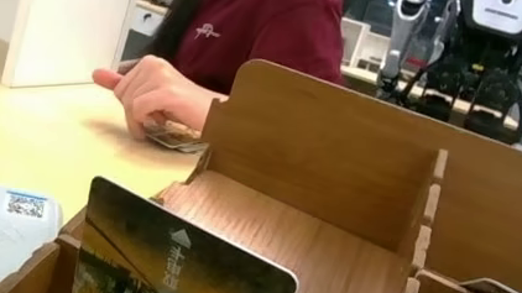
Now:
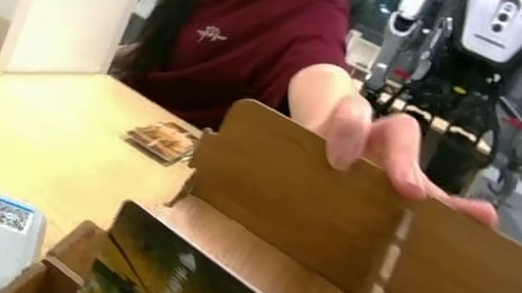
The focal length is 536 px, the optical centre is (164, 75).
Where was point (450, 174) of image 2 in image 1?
hidden
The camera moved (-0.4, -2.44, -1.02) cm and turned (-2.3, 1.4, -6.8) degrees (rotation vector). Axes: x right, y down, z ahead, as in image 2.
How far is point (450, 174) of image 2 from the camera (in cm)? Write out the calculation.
In image 1: hidden, so can't triangulate
Estimated depth ≈ 176.9 cm
